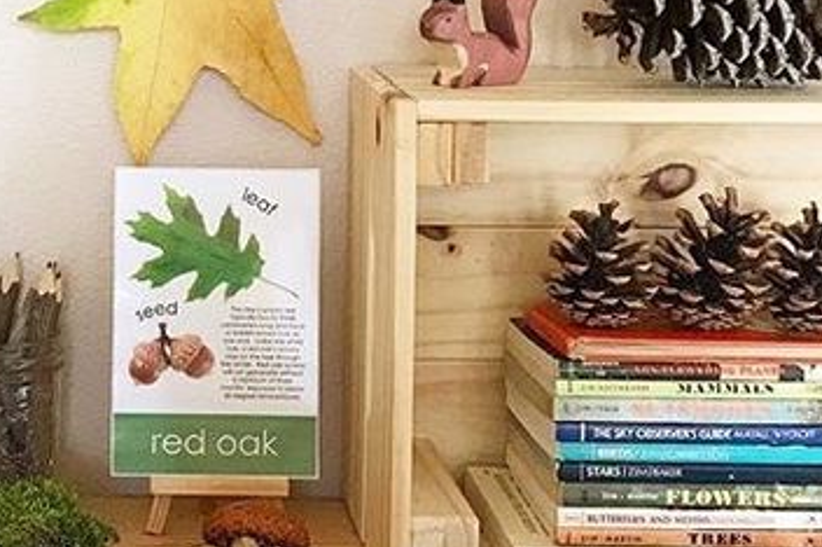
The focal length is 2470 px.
Teleop here, how wide is the small pine cone at (x=713, y=262) so I can set the jaws? Use meters. 0.06 m.
Quick one: depth of the small pine cone at (x=713, y=262)? Use meters. 1.22 m.
